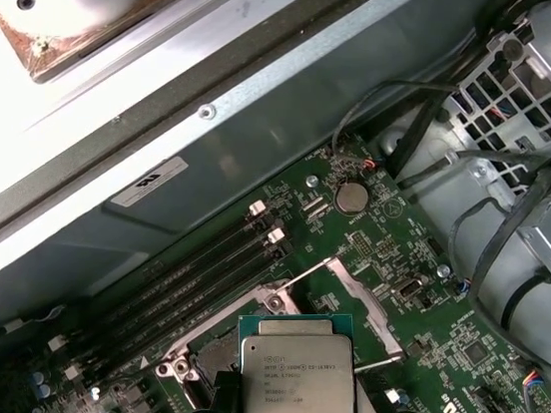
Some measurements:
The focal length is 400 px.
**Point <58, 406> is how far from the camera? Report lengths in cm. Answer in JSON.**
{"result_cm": 24.2}

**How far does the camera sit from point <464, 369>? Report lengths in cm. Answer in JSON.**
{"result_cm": 24.1}

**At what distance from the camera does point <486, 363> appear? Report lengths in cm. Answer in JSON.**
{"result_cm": 24.1}

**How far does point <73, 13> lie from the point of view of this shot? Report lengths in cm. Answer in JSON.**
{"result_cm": 28.4}

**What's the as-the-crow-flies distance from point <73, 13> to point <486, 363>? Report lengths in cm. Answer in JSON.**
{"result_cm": 36.7}

